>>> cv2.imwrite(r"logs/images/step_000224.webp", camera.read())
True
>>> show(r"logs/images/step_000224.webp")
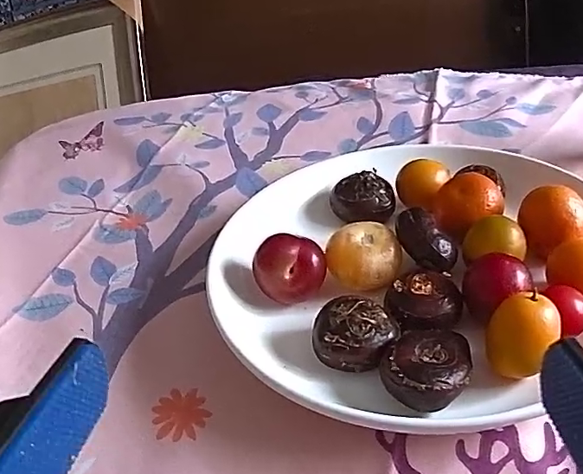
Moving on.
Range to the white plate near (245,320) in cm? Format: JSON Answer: {"result_cm": 28.0}
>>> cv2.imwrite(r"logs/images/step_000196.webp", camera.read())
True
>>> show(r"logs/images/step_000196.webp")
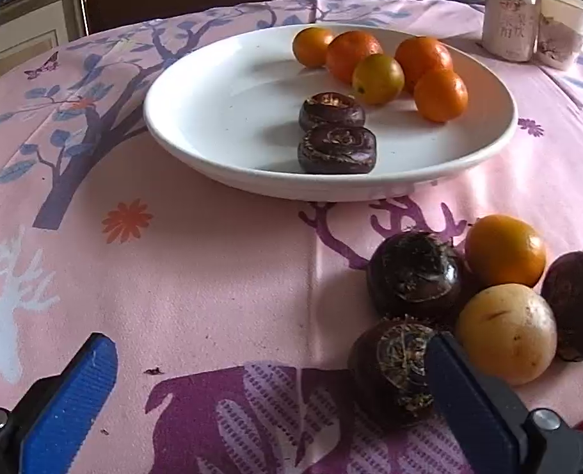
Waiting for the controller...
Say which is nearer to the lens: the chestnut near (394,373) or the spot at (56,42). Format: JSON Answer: {"result": "chestnut near (394,373)"}
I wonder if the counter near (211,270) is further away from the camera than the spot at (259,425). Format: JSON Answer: {"result": true}
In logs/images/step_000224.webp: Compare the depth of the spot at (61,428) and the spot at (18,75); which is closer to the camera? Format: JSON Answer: {"result": "spot at (61,428)"}
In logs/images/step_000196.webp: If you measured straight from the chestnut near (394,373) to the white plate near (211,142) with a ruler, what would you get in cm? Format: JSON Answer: {"result_cm": 18.5}
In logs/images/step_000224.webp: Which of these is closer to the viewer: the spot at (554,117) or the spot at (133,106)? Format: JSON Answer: {"result": "spot at (554,117)"}
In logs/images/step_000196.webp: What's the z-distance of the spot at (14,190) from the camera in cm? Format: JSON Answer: {"result_cm": 24.1}
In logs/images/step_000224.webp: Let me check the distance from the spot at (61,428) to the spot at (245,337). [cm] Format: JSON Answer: {"result_cm": 17.1}
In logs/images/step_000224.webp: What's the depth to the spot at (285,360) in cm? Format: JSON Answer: {"result_cm": 26.5}
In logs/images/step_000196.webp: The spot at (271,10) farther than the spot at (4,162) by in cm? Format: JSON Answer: {"result_cm": 19.3}
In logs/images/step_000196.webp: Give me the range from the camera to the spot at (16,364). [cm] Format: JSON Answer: {"result_cm": 14.8}
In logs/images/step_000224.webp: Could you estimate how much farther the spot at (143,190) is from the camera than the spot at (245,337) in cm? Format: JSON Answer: {"result_cm": 20.0}
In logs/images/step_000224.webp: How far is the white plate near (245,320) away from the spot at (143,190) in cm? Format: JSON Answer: {"result_cm": 22.8}
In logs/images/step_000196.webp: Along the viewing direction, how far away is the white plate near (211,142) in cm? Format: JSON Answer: {"result_cm": 24.7}
